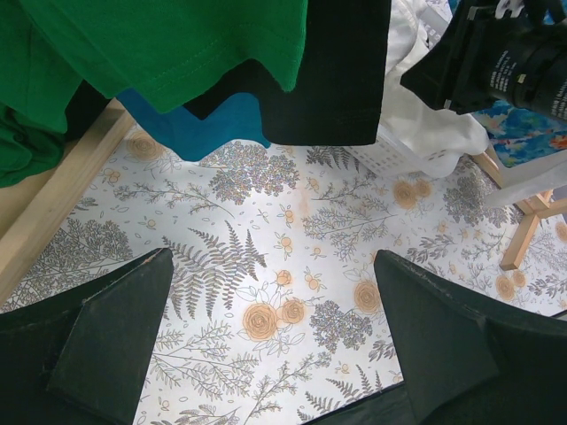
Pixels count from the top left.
Approach-axis distance from fingertips to the rose-print cloth at (275, 336), please. Tell me briefly.
Roughly 62 mm ahead of the tips.
